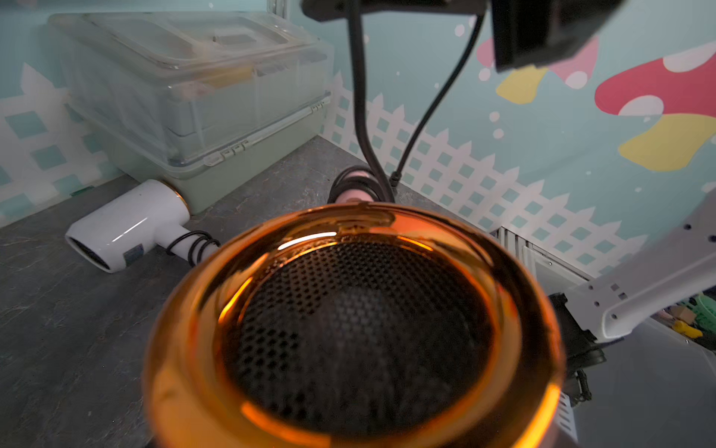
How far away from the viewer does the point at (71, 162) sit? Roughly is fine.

It's about 40 cm away.

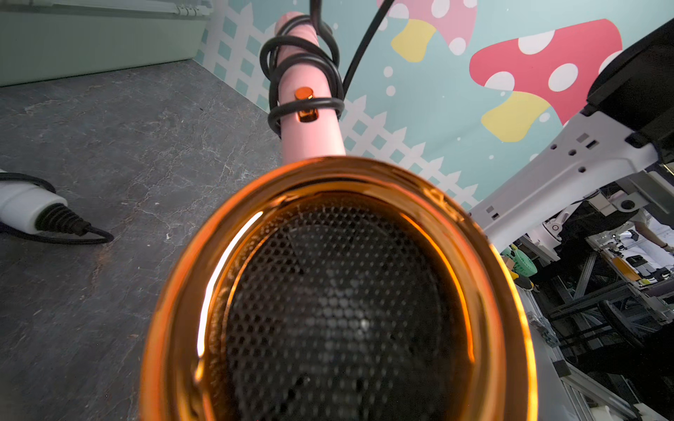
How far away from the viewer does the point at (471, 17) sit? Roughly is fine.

It's about 44 cm away.

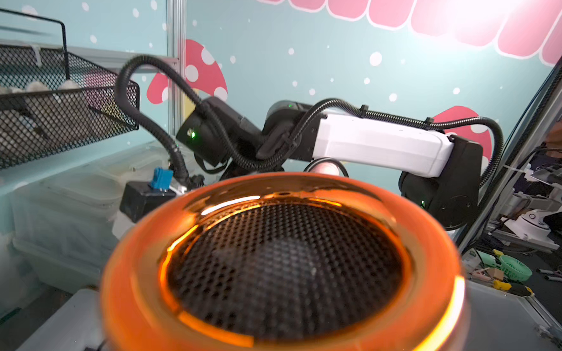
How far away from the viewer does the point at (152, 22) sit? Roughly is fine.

It's about 57 cm away.

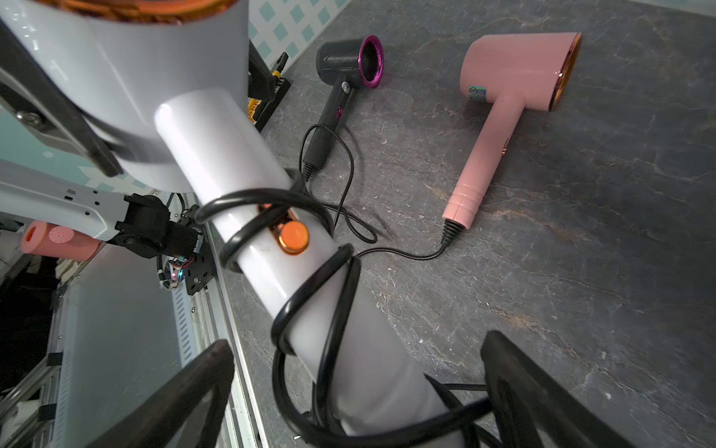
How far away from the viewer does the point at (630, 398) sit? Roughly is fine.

It's about 21 cm away.

